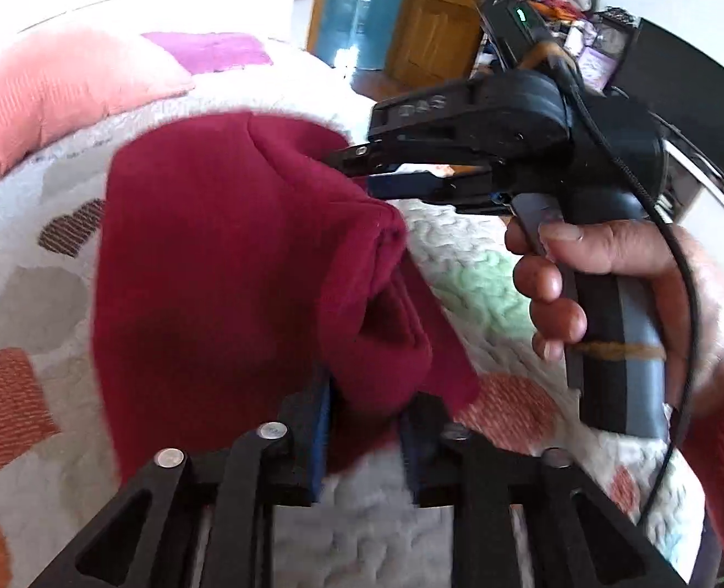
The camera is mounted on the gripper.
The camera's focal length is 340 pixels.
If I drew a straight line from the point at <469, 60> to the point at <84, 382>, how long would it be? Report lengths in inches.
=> roughly 100.3 inches
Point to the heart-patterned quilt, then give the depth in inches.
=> <475, 269>, 10.2 inches
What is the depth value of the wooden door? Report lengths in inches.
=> The camera is 75.1 inches from the wooden door.
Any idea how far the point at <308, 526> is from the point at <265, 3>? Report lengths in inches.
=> About 83.1 inches, straight-line.
